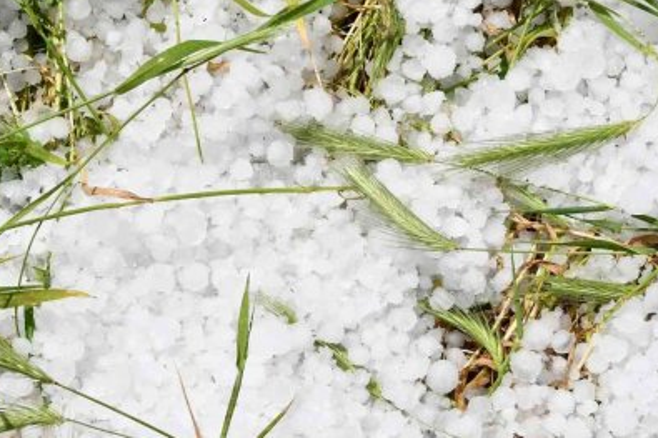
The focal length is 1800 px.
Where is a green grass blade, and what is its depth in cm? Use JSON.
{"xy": [217, 49], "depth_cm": 78.3}
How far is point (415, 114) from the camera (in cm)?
86.1
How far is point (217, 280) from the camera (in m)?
0.833
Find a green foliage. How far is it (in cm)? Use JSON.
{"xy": [538, 147], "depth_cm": 82.5}
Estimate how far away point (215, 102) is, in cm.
84.1
